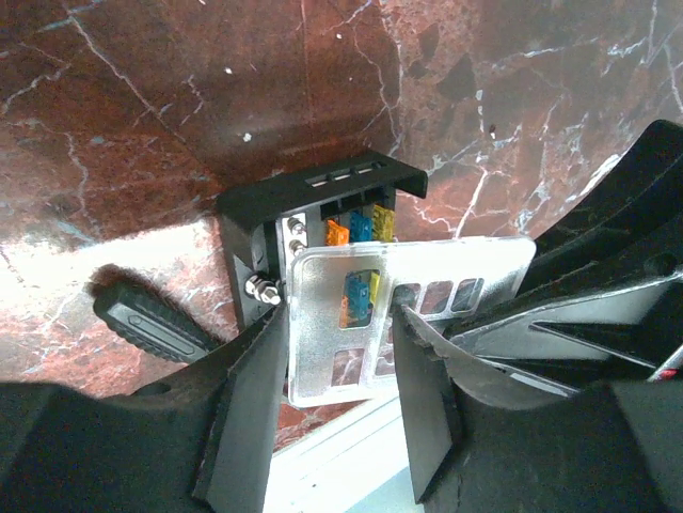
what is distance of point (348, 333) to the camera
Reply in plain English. In camera coordinates, point (348, 333) has a depth of 15.5 centimetres.
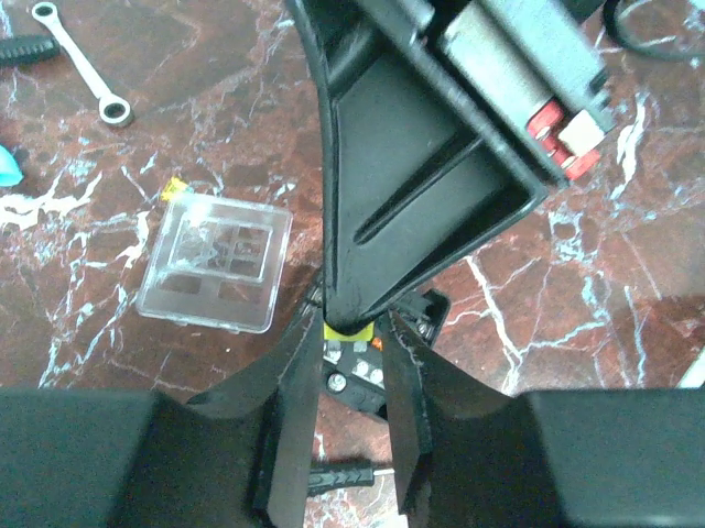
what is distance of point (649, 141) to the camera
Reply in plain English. In camera coordinates, point (649, 141) has a depth of 37.0 centimetres.
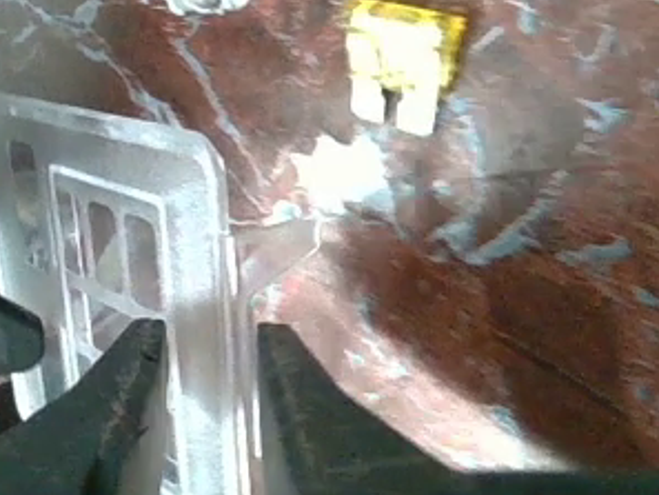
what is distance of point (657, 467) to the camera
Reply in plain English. In camera coordinates, point (657, 467) has a depth of 12.6 centimetres.
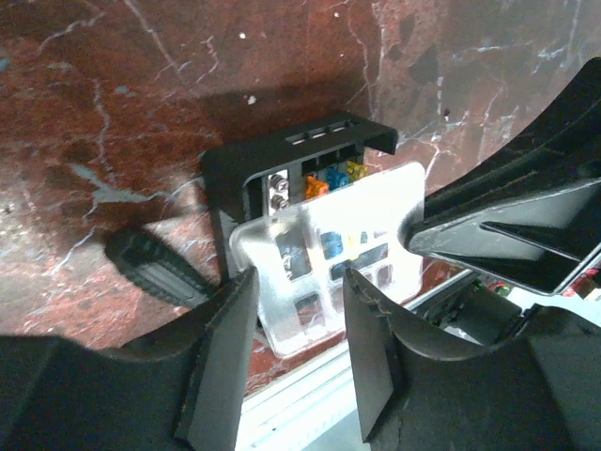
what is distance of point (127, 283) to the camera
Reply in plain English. In camera coordinates, point (127, 283) has a depth of 15.7 centimetres.
